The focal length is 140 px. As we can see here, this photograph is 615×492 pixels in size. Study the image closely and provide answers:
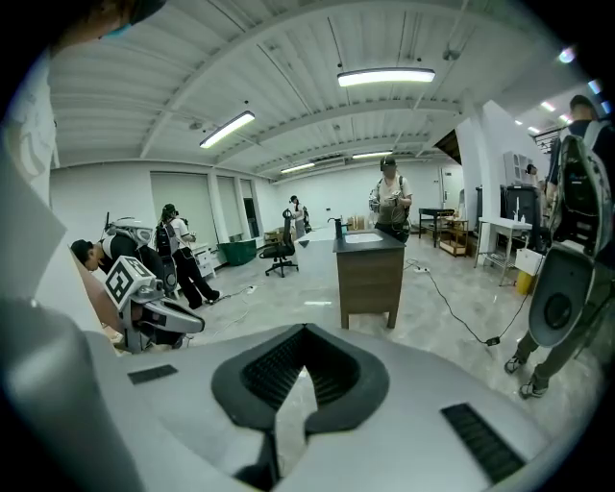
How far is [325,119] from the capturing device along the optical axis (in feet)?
6.90

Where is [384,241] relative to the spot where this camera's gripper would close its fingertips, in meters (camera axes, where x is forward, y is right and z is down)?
(0.908, 0.594, -0.128)

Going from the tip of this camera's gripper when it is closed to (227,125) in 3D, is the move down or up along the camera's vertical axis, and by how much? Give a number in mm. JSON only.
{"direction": "up", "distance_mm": 1873}

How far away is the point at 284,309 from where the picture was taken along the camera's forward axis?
1.58 m

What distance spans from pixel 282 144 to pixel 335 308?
3866 millimetres

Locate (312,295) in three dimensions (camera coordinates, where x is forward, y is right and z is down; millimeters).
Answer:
(1797, 77, 557)

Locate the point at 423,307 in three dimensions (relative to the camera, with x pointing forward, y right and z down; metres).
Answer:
(1.185, 1.177, 0.560)

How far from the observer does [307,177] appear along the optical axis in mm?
5185

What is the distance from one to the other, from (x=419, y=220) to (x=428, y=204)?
1615mm

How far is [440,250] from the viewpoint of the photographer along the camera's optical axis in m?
2.42

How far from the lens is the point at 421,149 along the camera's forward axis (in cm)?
331.9

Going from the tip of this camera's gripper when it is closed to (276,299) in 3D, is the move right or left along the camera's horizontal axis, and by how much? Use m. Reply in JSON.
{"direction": "left", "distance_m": 0.387}

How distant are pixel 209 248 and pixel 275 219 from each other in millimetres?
2953

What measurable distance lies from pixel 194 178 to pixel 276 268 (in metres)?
2.95

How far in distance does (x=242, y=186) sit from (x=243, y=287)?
3.59m

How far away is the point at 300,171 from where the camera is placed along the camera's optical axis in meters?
5.02

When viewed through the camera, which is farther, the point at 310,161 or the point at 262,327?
the point at 310,161

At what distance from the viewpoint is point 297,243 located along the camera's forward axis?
7.890ft

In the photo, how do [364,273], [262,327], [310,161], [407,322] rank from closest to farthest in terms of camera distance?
[364,273] → [407,322] → [262,327] → [310,161]

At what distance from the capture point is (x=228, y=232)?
12.656 feet

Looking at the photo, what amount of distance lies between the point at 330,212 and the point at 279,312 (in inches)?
180.22

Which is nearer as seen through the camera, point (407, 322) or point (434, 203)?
point (407, 322)

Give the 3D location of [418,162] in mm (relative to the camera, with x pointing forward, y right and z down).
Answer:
(3841, 3877, -3085)

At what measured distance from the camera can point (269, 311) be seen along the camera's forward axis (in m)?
1.57

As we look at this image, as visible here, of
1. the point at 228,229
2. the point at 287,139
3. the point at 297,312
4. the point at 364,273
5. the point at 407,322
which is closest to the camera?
the point at 364,273

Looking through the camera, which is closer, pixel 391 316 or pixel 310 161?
pixel 391 316

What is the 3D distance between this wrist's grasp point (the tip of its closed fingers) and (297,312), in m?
1.53
